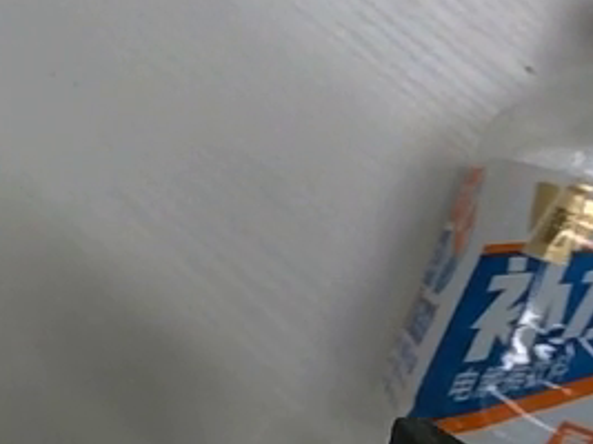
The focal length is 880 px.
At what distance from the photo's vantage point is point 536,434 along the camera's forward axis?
0.203 meters

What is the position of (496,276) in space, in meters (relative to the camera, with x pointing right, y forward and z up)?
(0.045, 0.207, -0.013)

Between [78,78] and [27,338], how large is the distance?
0.262 ft

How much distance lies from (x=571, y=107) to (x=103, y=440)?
6.37 inches

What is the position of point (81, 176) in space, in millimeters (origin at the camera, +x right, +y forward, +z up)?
(-64, 257, 14)

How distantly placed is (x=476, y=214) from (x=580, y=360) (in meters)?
0.042

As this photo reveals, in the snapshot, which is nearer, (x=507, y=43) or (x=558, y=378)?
(x=558, y=378)

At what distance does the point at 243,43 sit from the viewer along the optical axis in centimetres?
25.7

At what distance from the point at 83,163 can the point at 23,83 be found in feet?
0.095

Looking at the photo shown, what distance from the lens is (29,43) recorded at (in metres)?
0.254

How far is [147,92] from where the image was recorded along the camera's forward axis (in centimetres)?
25.7

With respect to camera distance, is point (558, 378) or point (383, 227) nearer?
point (558, 378)

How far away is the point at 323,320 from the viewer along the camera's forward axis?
26.4cm

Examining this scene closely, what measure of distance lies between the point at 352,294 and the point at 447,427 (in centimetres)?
6.6

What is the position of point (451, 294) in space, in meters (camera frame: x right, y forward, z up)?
(0.037, 0.216, -0.018)

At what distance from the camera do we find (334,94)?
25.9 cm

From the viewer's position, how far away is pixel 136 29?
0.255m

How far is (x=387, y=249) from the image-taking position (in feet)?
0.862

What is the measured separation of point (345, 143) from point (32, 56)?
0.094 meters

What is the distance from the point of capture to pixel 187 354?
10.35 inches
